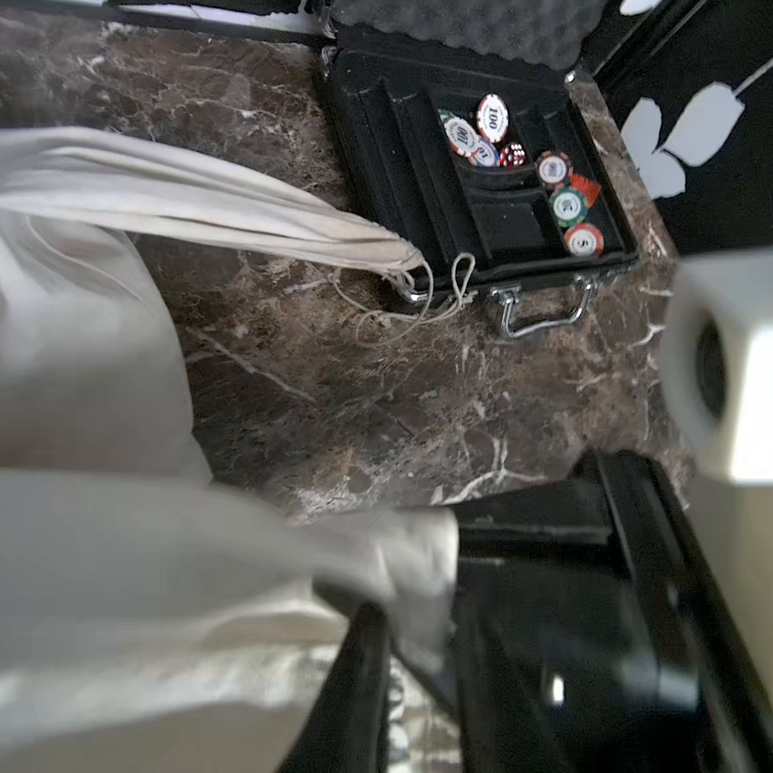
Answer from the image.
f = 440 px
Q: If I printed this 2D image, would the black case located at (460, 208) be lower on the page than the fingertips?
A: No
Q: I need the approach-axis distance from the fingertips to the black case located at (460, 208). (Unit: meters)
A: 0.332 meters
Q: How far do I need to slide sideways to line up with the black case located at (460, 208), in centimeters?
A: Right: 3.4 centimeters
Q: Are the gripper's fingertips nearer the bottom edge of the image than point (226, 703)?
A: No
